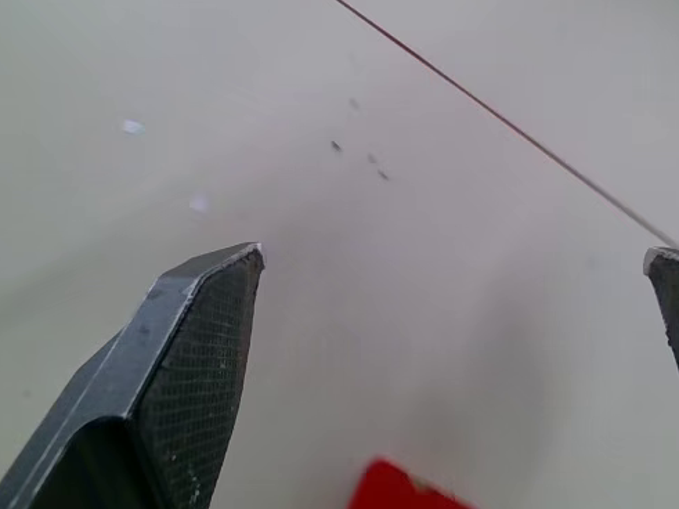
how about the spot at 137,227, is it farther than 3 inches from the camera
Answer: Yes
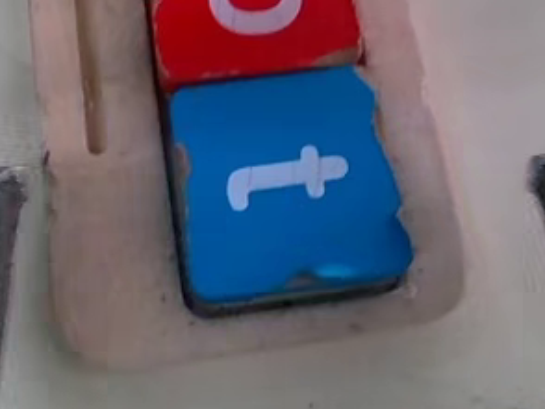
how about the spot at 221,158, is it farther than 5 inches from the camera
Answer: No
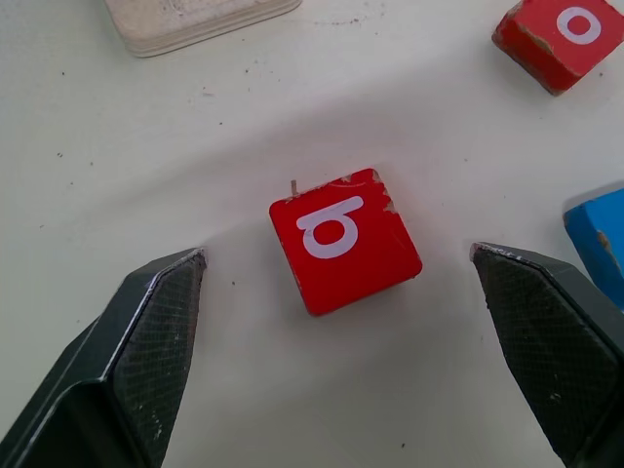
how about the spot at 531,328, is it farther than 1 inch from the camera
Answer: Yes
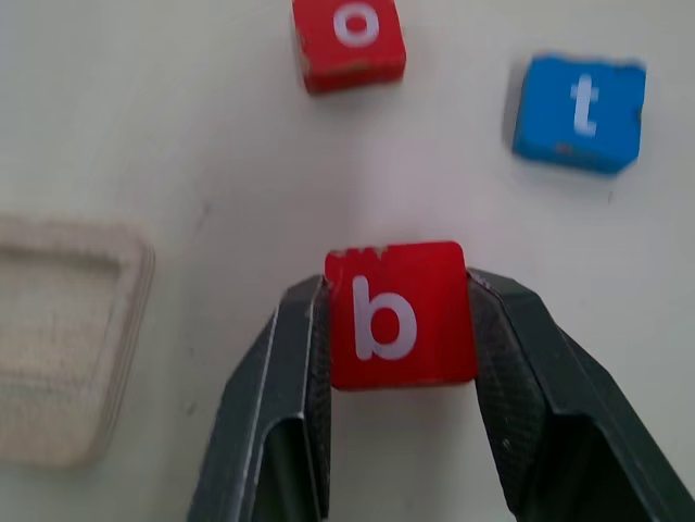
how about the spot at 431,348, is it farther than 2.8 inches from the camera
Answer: Yes
